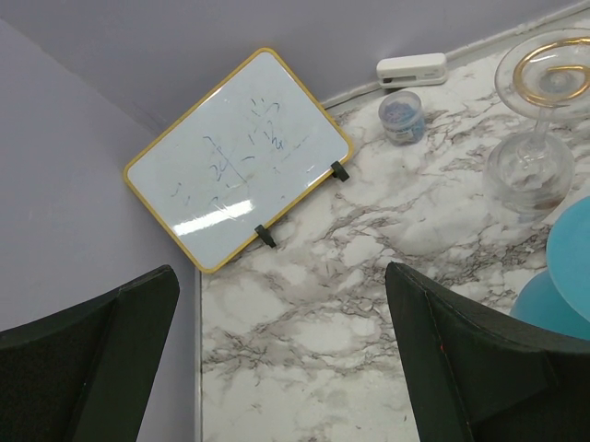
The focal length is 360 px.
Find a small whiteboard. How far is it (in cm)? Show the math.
Pixel: (253, 147)
Edge pixels: (162, 224), (313, 97)
Span in pixels = √((313 − 162)² + (224 − 97)²) = 197 px
True span ≈ 29.8 cm
Distance from the camera = focal length × true span ÷ span in pixels = 360 × 29.8 ÷ 197 = 54.5 cm
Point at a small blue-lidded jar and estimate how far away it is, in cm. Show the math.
Pixel: (400, 110)
Edge pixels: (396, 92), (407, 144)
Span in pixels = √((407 − 396)² + (144 − 92)²) = 53 px
True span ≈ 7.4 cm
Distance from the camera = focal length × true span ÷ span in pixels = 360 × 7.4 ÷ 53 = 50.3 cm
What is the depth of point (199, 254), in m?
0.55
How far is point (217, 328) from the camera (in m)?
0.54
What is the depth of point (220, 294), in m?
0.56
